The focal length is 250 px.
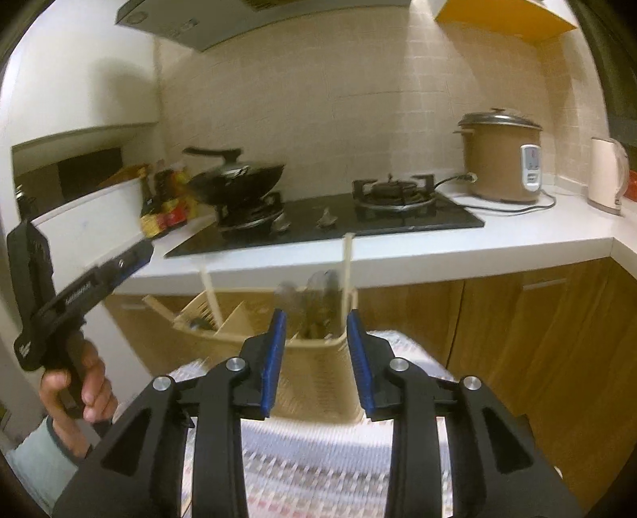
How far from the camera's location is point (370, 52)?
644mm

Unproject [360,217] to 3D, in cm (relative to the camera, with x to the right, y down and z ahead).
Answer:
(8.9, -8.8, 52.1)

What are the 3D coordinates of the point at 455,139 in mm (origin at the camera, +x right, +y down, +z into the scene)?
(511, -444, 736)

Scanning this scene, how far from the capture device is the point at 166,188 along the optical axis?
2.637ft

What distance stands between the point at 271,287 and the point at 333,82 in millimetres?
763

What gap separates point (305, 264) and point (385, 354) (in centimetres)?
29.4

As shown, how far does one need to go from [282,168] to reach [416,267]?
1.543 feet

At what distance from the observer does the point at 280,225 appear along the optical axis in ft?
1.651

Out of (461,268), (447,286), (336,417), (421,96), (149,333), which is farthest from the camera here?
(421,96)

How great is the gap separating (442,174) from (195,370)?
0.953 m

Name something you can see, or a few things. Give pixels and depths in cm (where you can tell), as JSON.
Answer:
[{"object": "brown rice cooker", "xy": [499, 158], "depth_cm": 46.0}, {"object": "chopstick", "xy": [347, 263]}, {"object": "white countertop", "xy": [399, 255], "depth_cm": 34.7}]

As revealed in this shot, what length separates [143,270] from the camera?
49.1 centimetres

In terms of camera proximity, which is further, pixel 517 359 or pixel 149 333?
pixel 149 333

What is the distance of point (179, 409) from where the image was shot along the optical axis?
0.061 metres

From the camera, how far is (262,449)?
0.214m

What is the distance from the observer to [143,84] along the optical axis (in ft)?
2.214

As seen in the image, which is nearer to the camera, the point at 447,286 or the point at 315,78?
the point at 447,286

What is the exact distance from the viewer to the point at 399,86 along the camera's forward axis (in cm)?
69.3
